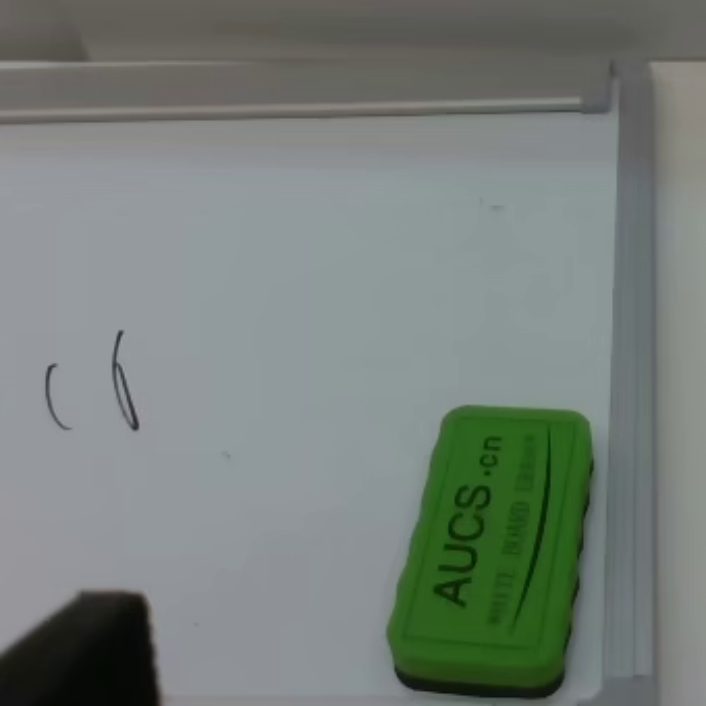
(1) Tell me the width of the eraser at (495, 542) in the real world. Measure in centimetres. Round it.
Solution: Approximately 6 cm.
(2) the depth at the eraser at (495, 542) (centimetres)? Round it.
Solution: Approximately 42 cm.
